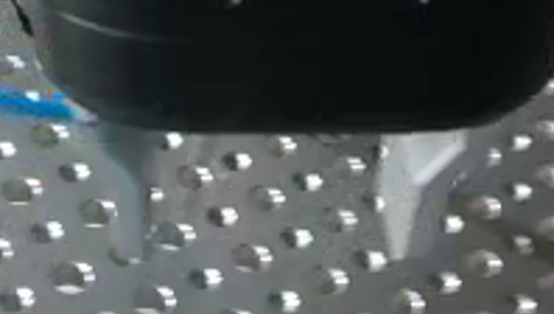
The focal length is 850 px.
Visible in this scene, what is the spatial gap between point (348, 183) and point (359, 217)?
0.012 metres

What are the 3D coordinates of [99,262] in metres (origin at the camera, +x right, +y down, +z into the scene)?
(-0.042, 0.025, 0.198)

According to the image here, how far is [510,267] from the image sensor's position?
0.230 metres

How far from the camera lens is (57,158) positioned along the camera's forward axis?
215mm

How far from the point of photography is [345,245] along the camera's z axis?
0.221 m

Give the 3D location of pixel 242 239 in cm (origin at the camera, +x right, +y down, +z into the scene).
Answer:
(-0.9, 2.1, 21.3)

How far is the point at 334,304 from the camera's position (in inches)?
8.18

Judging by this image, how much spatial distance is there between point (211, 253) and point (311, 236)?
28 mm

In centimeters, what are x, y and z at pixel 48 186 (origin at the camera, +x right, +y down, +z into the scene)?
(-5.7, 0.7, 20.8)

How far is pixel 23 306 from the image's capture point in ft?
0.608

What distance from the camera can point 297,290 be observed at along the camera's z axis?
0.208m

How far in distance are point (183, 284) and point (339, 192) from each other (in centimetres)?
5.5

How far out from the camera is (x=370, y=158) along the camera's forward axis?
0.799 ft

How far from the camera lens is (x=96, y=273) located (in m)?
0.196

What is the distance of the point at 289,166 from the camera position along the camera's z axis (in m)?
0.234
